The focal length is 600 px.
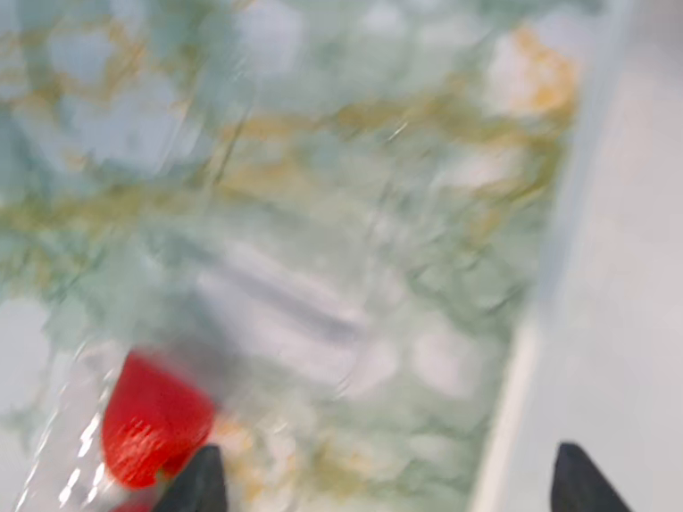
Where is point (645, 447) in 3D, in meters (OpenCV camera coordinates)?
(0.101, 0.057, 0.208)

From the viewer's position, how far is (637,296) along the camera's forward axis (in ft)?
0.670

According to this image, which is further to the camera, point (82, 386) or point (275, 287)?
point (82, 386)

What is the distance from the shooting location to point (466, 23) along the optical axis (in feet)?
0.695

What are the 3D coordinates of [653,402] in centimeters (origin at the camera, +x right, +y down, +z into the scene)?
(10.4, 4.4, 20.6)

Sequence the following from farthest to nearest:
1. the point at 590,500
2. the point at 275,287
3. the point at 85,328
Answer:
the point at 85,328
the point at 275,287
the point at 590,500

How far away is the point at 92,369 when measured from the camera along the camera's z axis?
0.866ft

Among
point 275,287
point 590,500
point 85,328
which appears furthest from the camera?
point 85,328

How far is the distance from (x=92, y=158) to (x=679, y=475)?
9.72 inches

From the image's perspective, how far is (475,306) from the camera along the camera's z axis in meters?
0.219

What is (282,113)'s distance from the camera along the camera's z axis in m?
0.234

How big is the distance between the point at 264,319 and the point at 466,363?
78mm

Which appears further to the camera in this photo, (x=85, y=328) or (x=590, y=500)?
(x=85, y=328)

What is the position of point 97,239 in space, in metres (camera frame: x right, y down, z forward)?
(-0.102, -0.009, 0.260)

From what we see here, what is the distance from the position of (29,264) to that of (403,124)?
17.3 cm

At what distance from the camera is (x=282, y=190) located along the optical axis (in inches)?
9.30

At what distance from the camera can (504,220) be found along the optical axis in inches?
8.43

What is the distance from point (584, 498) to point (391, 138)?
0.506ft

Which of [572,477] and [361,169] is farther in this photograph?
[361,169]

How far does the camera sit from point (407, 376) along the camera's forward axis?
22.8 cm

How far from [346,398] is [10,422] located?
149 mm

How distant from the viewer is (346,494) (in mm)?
238

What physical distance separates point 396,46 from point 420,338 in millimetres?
102
